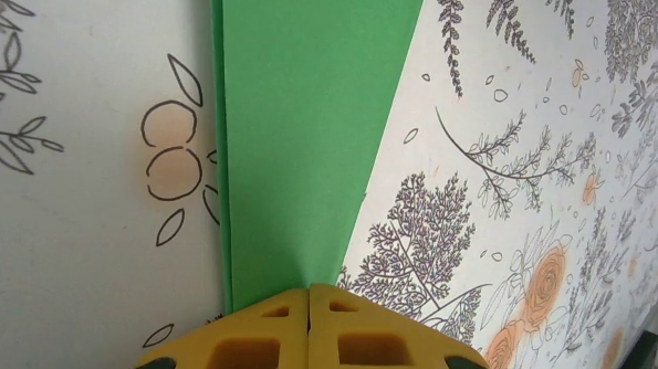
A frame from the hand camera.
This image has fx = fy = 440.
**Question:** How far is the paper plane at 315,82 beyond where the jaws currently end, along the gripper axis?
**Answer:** 0.8 cm

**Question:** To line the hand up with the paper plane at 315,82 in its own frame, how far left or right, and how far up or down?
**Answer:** 0.1 cm to the right, 4.8 cm up

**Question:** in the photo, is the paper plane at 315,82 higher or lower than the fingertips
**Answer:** higher

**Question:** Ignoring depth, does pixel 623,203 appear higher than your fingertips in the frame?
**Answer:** yes

